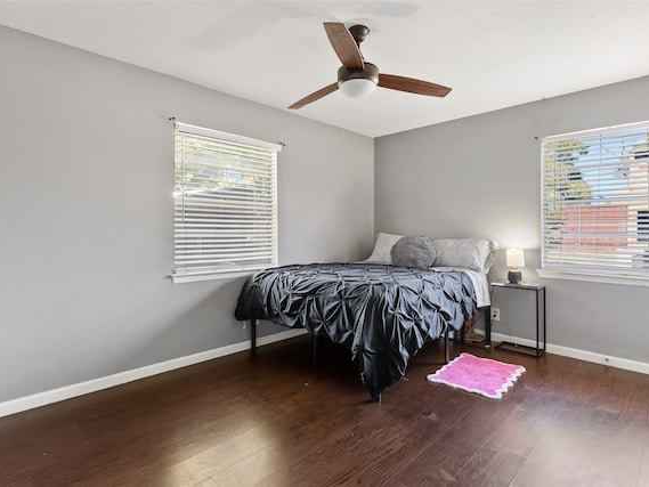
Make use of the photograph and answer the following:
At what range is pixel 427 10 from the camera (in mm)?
2158

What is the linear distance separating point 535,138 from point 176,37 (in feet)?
11.1

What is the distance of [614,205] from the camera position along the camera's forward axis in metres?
3.29

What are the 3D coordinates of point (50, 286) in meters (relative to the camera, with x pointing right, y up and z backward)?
(-1.90, -0.30, -2.41)

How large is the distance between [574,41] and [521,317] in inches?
98.7

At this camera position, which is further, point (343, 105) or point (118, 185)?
point (343, 105)

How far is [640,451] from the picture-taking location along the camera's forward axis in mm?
1993

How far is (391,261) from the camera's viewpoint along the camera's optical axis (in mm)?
4111

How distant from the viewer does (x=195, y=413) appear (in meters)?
2.32

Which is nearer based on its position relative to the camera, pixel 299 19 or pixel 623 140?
pixel 299 19

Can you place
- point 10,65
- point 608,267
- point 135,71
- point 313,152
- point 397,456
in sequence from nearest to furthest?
point 397,456 < point 10,65 < point 135,71 < point 608,267 < point 313,152

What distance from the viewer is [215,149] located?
3.32 metres

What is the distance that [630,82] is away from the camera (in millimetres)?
3226

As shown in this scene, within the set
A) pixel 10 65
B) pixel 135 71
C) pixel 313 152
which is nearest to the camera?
pixel 10 65

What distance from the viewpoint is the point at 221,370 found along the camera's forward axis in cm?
306

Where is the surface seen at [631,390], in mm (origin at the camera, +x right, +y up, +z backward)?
(2252, -1084, -2763)

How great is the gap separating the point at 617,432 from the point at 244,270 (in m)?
2.96

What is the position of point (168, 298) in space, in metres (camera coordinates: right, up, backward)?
(-1.34, -0.47, -3.02)

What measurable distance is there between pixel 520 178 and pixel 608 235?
3.02 feet

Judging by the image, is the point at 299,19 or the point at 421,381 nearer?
the point at 299,19

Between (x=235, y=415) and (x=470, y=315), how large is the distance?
2229 mm

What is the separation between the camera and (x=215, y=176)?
10.9 ft

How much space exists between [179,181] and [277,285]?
1240mm
